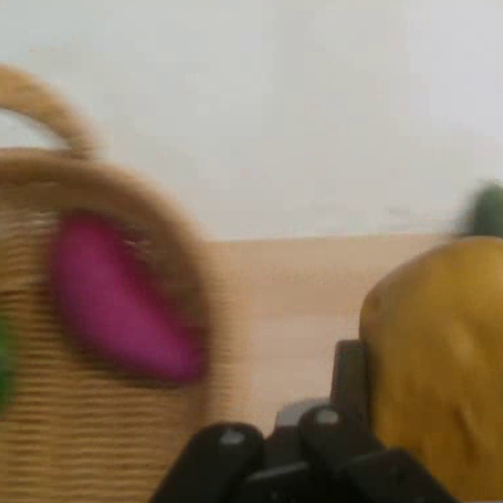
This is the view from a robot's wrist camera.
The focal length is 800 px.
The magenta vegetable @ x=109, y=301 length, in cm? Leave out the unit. 10.3
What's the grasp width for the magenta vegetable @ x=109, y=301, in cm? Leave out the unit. 4.8
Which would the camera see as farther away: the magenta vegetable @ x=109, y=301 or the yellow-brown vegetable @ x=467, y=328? magenta vegetable
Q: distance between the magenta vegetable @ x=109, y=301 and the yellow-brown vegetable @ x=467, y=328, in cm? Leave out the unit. 29.2
